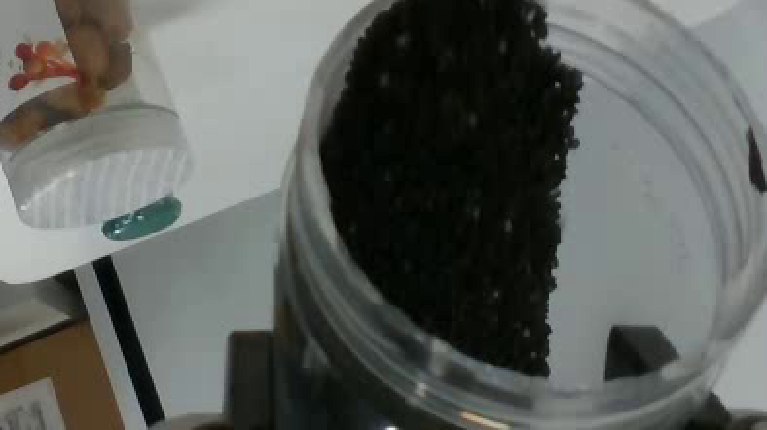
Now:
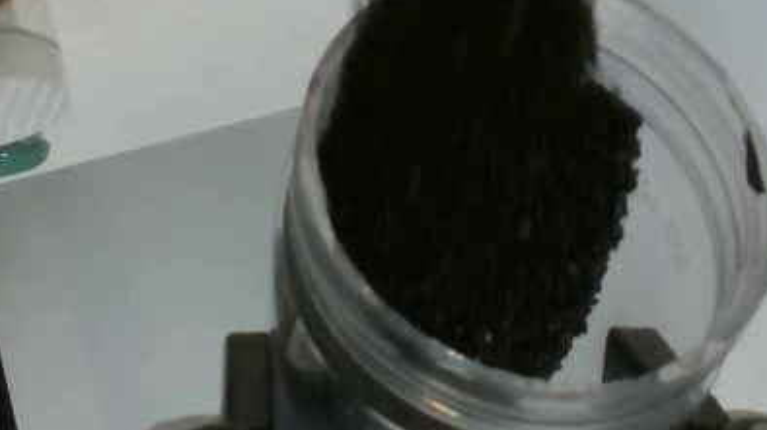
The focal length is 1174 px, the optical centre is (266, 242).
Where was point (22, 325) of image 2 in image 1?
[178, 374]
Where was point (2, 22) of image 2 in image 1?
[125, 99]
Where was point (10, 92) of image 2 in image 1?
[138, 162]
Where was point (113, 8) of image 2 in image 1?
[228, 65]
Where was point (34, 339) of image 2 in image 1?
[190, 386]
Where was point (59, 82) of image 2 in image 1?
[181, 147]
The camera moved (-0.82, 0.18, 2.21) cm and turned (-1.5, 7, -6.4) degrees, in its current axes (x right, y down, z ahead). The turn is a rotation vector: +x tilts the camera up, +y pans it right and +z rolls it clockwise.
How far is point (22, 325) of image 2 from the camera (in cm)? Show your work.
Same point in image 1: (178, 374)
Lens distortion: small
Without the rotation = (178, 374) rotated by (1.5, -7, 6.4) degrees = (20, 326)
Parallax in x = 20 − 22 = -2 px, too small to triangulate
Depth by eye ≈ 106.5 cm
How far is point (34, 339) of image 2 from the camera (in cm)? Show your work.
Same point in image 1: (190, 386)
Lens distortion: small
Without the rotation = (190, 386) rotated by (1.5, -7, 6.4) degrees = (31, 339)
Parallax in x = 31 − 34 = -3 px, too small to triangulate
Depth by eye ≈ 106.4 cm
